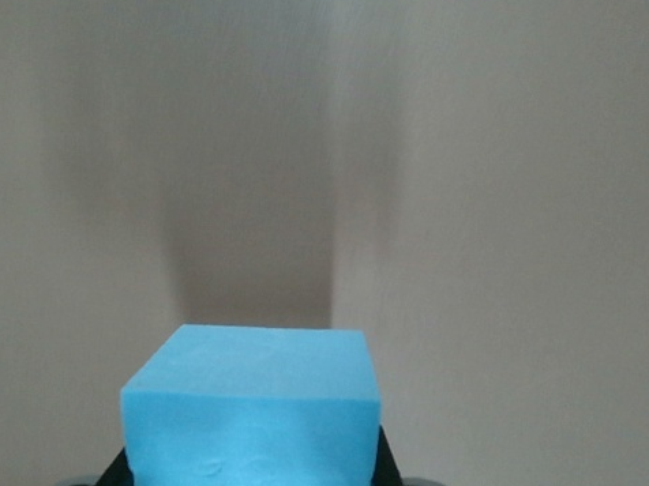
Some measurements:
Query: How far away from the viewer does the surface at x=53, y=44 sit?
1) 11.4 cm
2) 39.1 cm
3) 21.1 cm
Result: 3
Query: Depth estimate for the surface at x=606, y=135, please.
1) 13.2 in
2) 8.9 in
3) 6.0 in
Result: 2
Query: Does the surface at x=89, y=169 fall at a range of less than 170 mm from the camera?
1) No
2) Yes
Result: 1
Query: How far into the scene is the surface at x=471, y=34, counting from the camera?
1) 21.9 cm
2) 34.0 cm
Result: 1
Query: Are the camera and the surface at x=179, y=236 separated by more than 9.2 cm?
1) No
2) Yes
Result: 2
